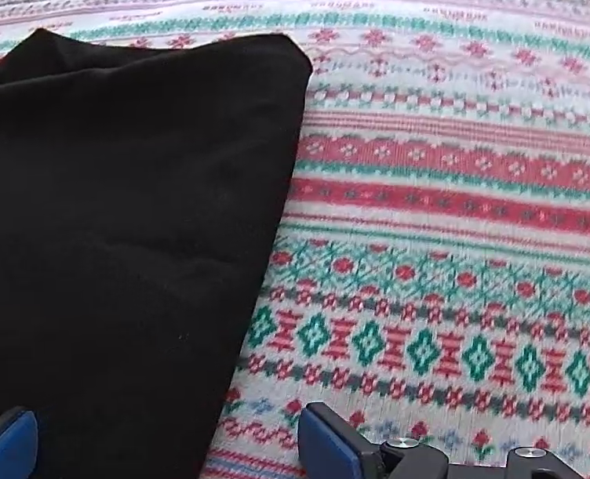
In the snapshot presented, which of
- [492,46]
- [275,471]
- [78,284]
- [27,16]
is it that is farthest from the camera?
[27,16]

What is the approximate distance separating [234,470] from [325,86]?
0.186 meters

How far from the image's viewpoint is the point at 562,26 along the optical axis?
317 millimetres

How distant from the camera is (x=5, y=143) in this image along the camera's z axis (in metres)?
0.249

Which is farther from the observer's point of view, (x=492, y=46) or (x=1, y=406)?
(x=492, y=46)

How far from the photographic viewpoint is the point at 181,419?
0.158 metres

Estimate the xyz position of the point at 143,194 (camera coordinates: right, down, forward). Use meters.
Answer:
(-0.058, -0.018, 0.220)

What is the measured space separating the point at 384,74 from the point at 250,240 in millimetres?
126

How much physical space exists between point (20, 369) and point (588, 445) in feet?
0.574

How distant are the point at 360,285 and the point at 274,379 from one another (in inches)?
1.71

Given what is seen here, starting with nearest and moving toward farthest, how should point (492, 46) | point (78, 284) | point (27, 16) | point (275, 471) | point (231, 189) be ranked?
point (275, 471), point (78, 284), point (231, 189), point (492, 46), point (27, 16)

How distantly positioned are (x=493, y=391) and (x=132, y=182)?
15.4 cm

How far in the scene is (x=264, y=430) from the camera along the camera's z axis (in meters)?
0.155

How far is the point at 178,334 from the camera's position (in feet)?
0.572

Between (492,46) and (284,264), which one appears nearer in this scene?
(284,264)

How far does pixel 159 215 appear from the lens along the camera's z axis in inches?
8.32

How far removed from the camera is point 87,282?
18.9cm

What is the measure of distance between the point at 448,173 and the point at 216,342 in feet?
0.377

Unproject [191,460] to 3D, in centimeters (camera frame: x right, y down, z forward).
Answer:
(-2.7, 6.0, 14.9)

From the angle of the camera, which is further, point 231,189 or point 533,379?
point 231,189

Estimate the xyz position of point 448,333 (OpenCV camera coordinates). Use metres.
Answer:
(0.048, 0.028, 0.174)

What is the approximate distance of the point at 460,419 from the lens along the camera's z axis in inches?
6.08

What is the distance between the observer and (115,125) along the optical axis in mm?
248
